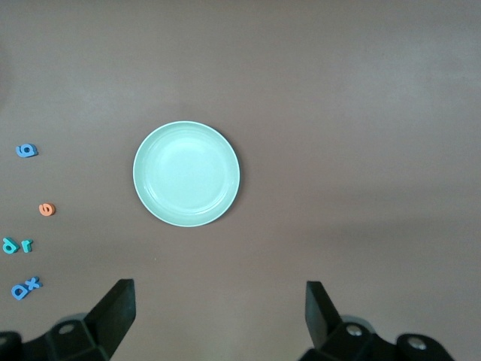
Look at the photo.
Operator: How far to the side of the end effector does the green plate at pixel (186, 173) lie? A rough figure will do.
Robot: Left by 4 inches
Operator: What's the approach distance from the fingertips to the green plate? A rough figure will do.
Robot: Roughly 16 inches
